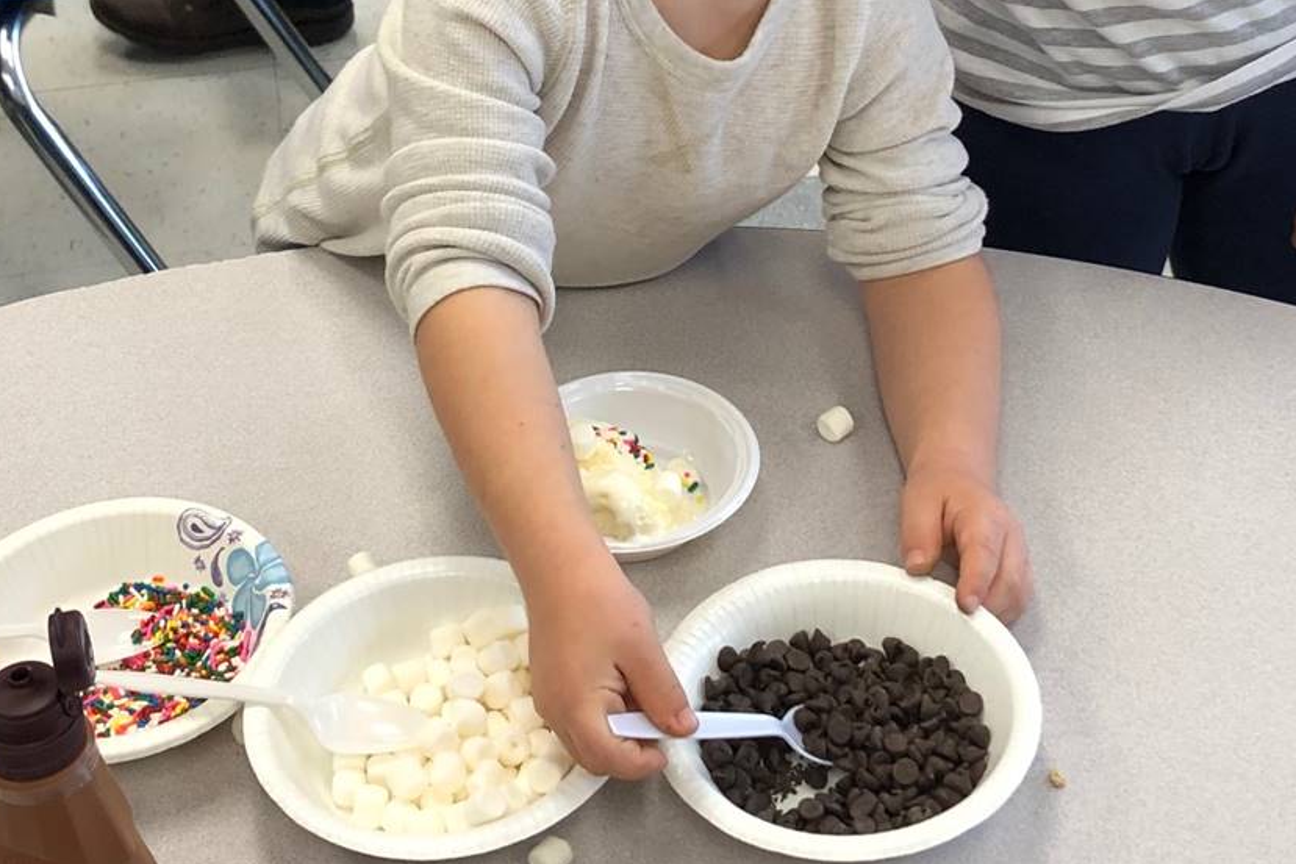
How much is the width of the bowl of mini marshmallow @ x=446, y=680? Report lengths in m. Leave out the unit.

0.128

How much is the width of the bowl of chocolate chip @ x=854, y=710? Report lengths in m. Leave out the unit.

0.136

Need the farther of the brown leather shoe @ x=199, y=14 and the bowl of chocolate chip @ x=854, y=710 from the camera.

brown leather shoe

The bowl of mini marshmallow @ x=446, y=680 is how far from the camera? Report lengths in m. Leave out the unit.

1.126

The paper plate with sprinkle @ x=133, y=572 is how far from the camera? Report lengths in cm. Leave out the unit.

119.5

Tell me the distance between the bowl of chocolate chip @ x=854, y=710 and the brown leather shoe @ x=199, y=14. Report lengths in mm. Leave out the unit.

1774

